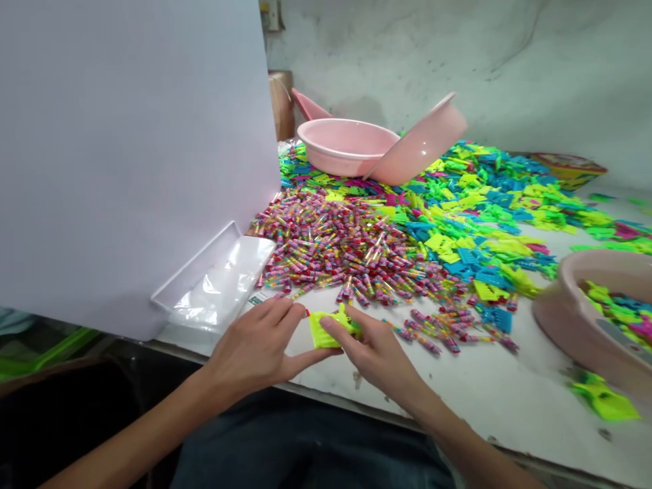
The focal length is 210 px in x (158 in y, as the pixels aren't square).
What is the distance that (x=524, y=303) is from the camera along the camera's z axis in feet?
1.536

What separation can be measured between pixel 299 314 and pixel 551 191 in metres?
1.009

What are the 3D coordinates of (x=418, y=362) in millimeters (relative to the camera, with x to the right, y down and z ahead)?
(145, 249, 356)

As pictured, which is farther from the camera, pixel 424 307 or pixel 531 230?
pixel 531 230

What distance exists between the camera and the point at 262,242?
1.529 feet

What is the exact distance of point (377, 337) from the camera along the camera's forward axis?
8.97 inches

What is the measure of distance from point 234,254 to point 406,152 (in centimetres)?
55.9

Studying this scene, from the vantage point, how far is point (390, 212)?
1.788ft

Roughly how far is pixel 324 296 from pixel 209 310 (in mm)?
208

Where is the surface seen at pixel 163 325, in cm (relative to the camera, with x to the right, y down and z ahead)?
(-26.0, 17.1, 32.3)

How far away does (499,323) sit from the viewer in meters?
0.424

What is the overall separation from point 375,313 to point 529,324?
0.951 ft

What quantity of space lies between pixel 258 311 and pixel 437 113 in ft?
2.293

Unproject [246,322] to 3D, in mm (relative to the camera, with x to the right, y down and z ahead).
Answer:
(-88, 114, 229)

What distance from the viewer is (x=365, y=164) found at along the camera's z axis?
2.109 ft

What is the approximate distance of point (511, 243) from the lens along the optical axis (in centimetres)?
62.0

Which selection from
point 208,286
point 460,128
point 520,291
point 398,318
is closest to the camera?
point 208,286

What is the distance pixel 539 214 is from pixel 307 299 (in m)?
0.812

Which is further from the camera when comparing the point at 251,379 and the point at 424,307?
the point at 424,307

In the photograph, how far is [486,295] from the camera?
1.480 ft

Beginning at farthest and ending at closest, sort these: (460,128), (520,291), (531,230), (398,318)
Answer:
(531,230), (460,128), (520,291), (398,318)

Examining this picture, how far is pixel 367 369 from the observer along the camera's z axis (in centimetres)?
21.0
